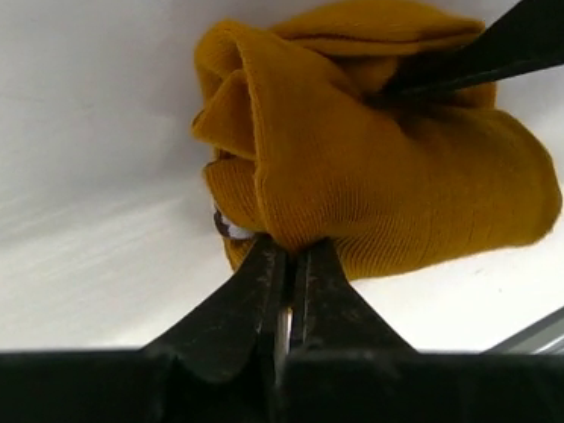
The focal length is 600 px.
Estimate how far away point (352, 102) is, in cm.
13.1
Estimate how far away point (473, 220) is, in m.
0.137
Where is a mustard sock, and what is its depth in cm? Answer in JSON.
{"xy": [391, 167], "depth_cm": 12.7}
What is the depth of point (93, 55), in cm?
12.6
